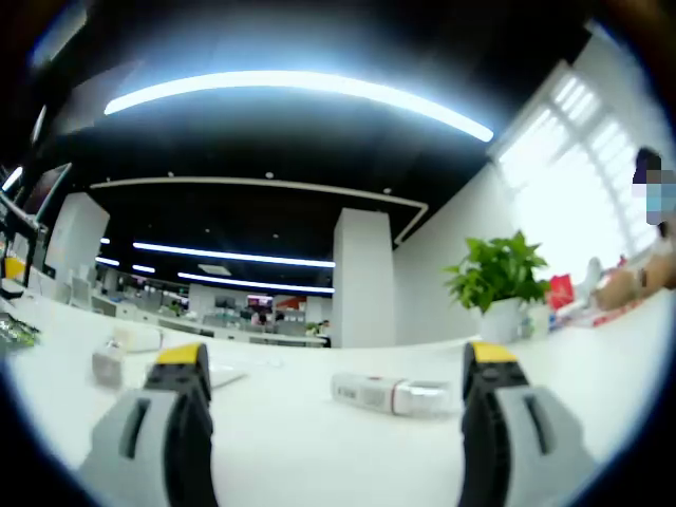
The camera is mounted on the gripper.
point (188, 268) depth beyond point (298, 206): 1.53 metres
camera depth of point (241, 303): 4.70 metres
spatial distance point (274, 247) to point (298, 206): 1.26 metres
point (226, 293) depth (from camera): 4.70 metres
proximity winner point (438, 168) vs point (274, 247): point (438, 168)
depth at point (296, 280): 4.91 metres
